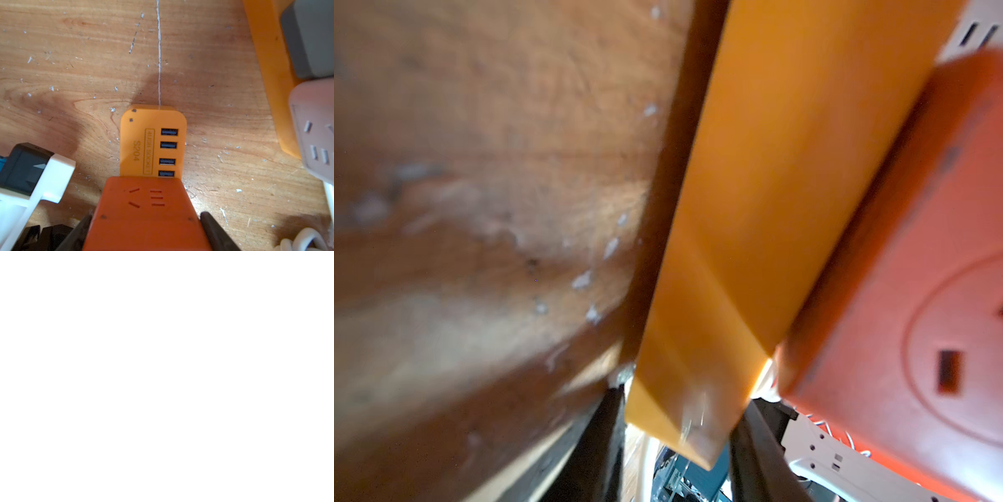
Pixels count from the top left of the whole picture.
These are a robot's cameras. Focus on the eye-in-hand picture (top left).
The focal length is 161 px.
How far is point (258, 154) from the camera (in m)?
0.145
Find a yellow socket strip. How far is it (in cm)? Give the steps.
Position in the image: (135, 129)
Edge pixels: (120, 139), (185, 142)
Size in the image = √((185 - 120)² + (142 - 139)²) = 65 px
True size ≈ 4.5 cm
Distance = focal length × true size / size in the image = 161 × 4.5 / 65 = 11.1 cm
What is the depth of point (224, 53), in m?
0.133
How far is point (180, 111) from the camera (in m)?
0.148
